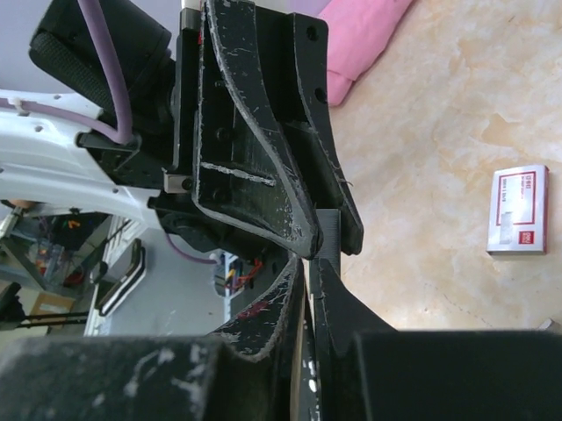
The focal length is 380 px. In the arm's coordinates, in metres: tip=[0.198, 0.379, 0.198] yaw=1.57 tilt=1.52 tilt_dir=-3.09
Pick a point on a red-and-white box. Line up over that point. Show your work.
Red-and-white box: pixel (518, 215)
Where the gripper would land: (310, 265)
Gap right in the image ≈ 0.057 m
Gap up in the image ≈ 0.092 m
Image right, in the arm's axes = (cos(yaw), sin(yaw)) = (cos(1.57), sin(1.57)) = (0.001, 1.000)
Image up, in the arm's axes = (-sin(yaw), cos(yaw)) = (-1.000, 0.001)
Move = gap right × image right + gap up × image up = 0.057 × (0.001, 1.000) + 0.092 × (-1.000, 0.001) = (-0.092, 0.057) m
Target = tip + move = (0.198, 0.379) + (-0.092, 0.057) = (0.106, 0.436) m
Length of the move = √((-0.092)² + 0.057²) = 0.108 m
Lined up before the move (within 0.02 m)? 0.108 ≥ 0.02, so no
